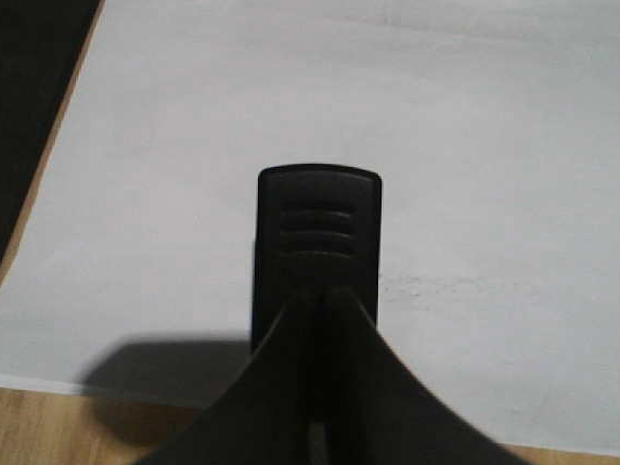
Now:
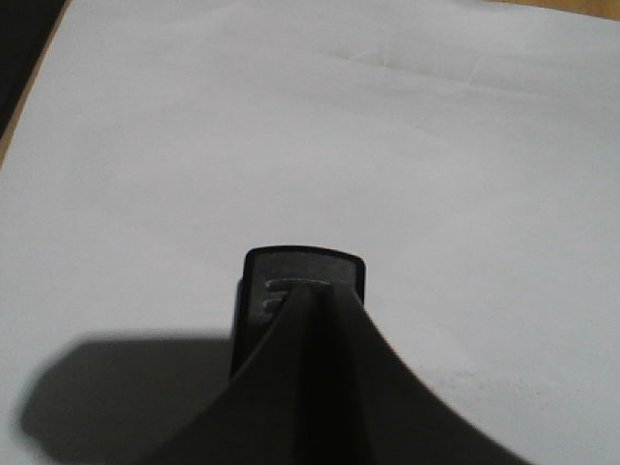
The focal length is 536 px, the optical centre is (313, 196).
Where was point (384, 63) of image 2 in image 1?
[387, 22]
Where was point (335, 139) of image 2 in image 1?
[346, 90]
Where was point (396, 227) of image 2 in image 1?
[402, 161]
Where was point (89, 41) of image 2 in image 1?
[129, 19]
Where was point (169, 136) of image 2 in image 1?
[202, 95]
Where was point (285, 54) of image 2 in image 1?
[299, 20]
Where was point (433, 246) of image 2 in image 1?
[435, 176]
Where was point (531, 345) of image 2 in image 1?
[524, 254]
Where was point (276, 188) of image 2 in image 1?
[296, 134]
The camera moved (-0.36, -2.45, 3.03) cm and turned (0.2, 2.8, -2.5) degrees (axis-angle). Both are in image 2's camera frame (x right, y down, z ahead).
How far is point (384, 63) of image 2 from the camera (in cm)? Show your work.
Match in image 1: (387, 22)
Lens distortion: small
With the camera's turn undone = (387, 22) rotated by (-0.2, -2.8, 2.5) degrees = (368, 28)
Disparity in y = 28 - 63 = -35 px
Pixels from centre = 28 - 196 = -168 px
Depth = (focal length * move down - pixels from centre * move ahead) / disparity = (536 * (-2.45) - (-168) * 3.03) / (-35) = (-1313.2 - (-509.04)) / (-35) = -804.16 / (-35) = 23.0 cm
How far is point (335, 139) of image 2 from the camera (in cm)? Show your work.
Match in image 1: (346, 90)
Lens distortion: small
With the camera's turn undone = (346, 90) rotated by (-0.2, -2.8, 2.5) degrees = (324, 93)
Disparity in y = 93 - 139 = -46 px
Pixels from centre = 93 - 196 = -103 px
Depth = (focal length * move down - pixels from centre * move ahead) / disparity = (536 * (-2.45) - (-103) * 3.03) / (-46) = (-1313.2 - (-312.09)) / (-46) = -1001.11 / (-46) = 21.8 cm
